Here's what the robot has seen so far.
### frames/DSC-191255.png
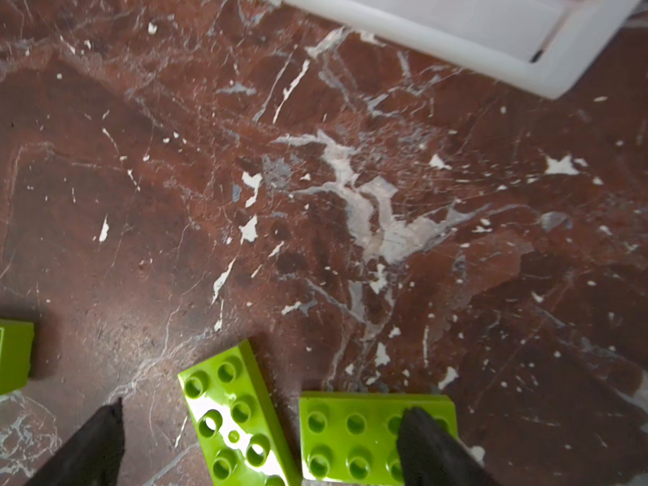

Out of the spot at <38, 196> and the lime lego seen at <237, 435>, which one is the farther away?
spot at <38, 196>
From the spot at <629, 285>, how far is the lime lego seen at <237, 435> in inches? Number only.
6.8
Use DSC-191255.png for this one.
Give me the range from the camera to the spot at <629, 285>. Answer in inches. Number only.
6.9
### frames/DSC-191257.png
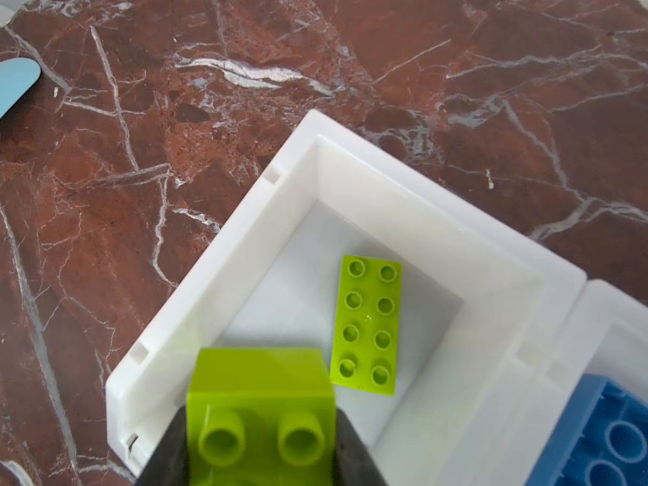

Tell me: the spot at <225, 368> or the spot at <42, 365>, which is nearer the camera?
spot at <225, 368>
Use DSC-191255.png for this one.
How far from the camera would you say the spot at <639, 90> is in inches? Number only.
7.1
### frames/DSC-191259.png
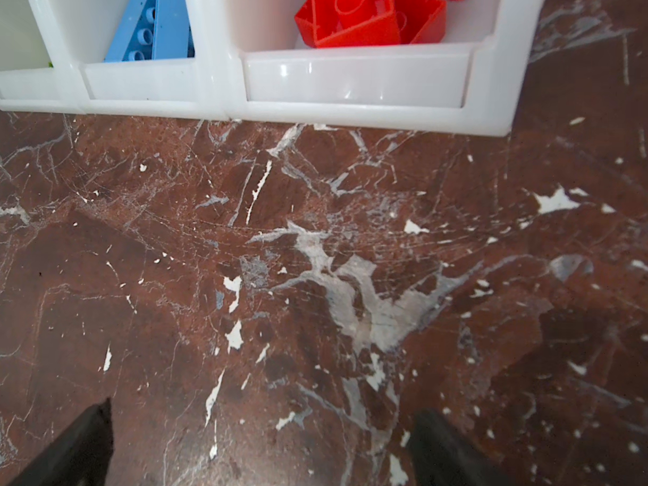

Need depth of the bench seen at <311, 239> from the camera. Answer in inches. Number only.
6.9
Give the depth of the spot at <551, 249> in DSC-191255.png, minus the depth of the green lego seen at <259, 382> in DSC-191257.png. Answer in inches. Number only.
3.8
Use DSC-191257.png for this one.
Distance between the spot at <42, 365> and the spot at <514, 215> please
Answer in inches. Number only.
12.0
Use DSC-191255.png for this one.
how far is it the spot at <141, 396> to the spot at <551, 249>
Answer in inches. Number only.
8.0
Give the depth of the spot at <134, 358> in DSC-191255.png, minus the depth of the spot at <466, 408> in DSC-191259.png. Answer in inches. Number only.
1.3
